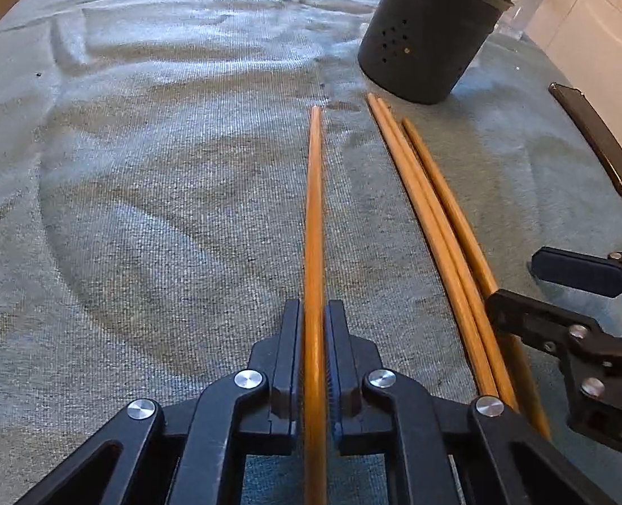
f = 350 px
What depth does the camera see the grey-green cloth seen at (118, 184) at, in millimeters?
Around 137 mm.
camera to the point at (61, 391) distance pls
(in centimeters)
9.5 cm or so.
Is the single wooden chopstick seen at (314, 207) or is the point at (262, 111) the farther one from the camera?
The point at (262, 111) sits farther back.
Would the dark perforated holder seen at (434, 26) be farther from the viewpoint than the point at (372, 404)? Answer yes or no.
yes
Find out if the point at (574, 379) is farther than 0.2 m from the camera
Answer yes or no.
no
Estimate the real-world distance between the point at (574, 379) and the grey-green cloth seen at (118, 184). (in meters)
Just about 0.195 m.
